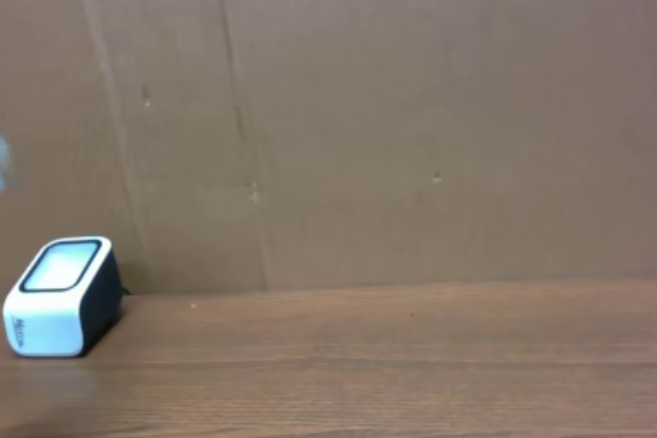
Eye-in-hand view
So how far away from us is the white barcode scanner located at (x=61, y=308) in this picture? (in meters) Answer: approximately 0.554 m
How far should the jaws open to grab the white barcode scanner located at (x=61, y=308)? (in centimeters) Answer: approximately 11.5 cm
